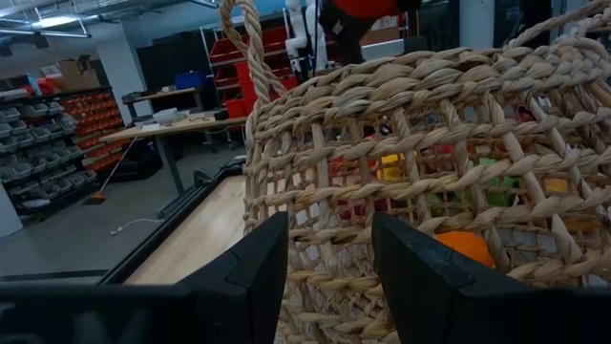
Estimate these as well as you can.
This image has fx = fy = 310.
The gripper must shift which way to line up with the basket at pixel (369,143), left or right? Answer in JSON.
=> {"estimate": "right"}
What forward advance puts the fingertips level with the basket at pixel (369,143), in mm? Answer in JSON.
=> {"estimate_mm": 52}
